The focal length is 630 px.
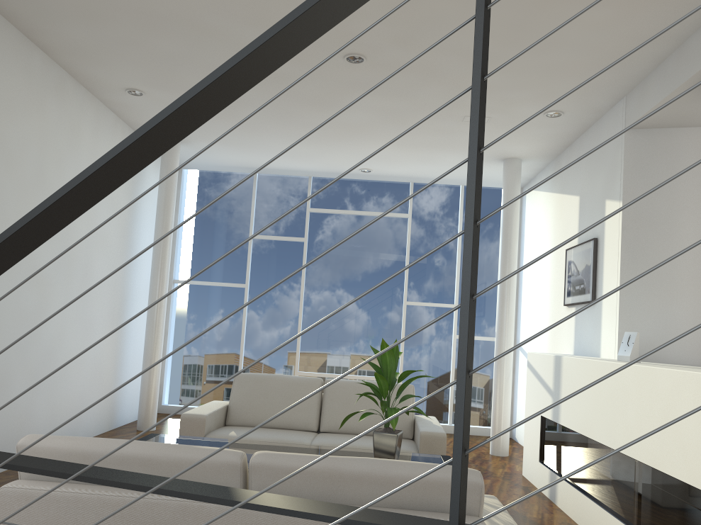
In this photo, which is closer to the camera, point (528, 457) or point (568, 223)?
point (528, 457)

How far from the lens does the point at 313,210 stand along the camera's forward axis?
6.21m

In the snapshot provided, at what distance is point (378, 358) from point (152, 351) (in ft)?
8.72

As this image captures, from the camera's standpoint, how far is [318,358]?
6.08 m

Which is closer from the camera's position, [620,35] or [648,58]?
[620,35]

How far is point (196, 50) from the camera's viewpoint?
353 centimetres

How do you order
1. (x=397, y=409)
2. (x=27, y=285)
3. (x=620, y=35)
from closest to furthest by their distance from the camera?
(x=397, y=409) < (x=620, y=35) < (x=27, y=285)

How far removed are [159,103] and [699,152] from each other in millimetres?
3466

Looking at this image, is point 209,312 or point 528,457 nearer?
point 528,457

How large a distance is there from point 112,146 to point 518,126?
4618 millimetres

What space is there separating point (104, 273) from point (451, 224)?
3240 millimetres

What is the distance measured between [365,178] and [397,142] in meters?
1.27

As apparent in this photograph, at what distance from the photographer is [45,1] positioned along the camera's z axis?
3090 millimetres

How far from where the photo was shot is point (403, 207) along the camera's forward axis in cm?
623

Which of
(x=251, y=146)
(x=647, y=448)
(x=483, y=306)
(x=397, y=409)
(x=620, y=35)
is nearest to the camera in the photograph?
(x=647, y=448)

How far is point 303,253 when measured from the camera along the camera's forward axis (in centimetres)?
620

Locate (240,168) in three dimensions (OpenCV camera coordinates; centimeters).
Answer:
(-107, -91, 613)

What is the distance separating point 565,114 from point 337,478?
326 cm

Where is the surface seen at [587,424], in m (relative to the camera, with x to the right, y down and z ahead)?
(1.19, 0.82, 3.15)

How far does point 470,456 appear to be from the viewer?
482cm

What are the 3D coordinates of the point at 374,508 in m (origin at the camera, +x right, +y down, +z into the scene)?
(0.06, 0.64, 1.62)

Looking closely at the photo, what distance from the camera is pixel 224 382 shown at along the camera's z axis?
62cm

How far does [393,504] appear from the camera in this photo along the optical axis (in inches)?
64.9
